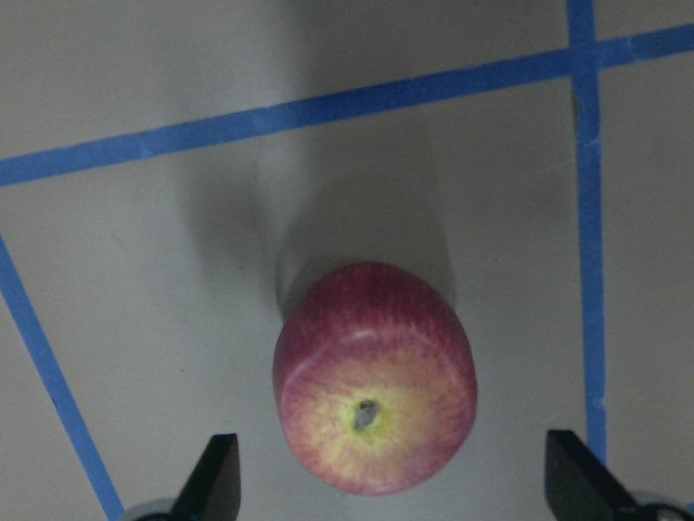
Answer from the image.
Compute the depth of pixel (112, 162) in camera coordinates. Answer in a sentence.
From the lens, pixel (112, 162) is about 188 mm away.

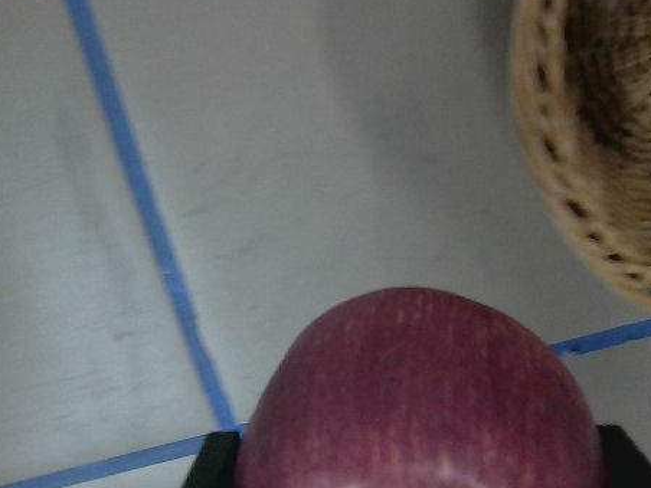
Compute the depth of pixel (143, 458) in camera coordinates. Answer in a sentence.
From the lens, pixel (143, 458) is about 356 mm away.

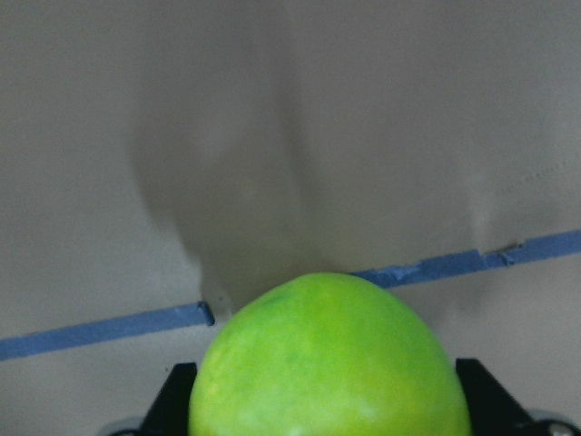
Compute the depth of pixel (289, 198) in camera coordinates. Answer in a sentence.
From the lens, pixel (289, 198) is about 136 mm away.

